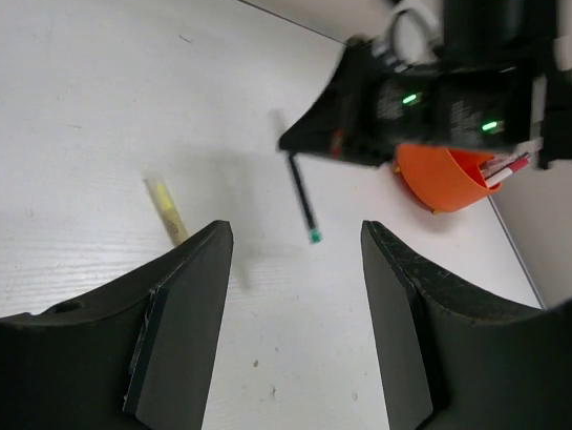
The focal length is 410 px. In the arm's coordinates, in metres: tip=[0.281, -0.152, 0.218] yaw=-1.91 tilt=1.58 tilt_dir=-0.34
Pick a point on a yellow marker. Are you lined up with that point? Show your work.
Yellow marker: at (165, 209)
Where the gripper would land if lowered straight down: (126, 365)
Error right in the picture ≈ -0.001 m
Error up in the picture ≈ 0.130 m
Picture right, in the arm's axes = (cos(yaw), sin(yaw)) = (cos(-1.91), sin(-1.91)) = (-0.333, -0.943)
Picture up, in the arm's axes = (-sin(yaw), cos(yaw)) = (0.943, -0.333)
Move = error right × picture right + error up × picture up = -0.001 × (-0.333, -0.943) + 0.130 × (0.943, -0.333) = (0.123, -0.042) m
Target = tip + move = (0.281, -0.152) + (0.123, -0.042) = (0.404, -0.194) m
Length of the move = √(0.123² + (-0.042)²) = 0.130 m
Lined up (within 0.02 m)? 0.130 ≥ 0.02, so no
